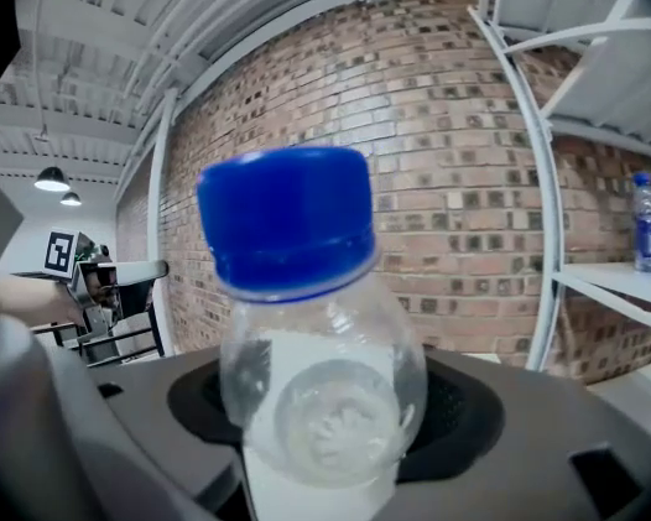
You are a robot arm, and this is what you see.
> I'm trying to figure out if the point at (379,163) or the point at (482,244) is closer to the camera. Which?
The point at (482,244)
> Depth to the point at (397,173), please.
50.4 cm
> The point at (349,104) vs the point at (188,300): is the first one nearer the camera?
Yes
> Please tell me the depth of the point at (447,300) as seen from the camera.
47.5 cm
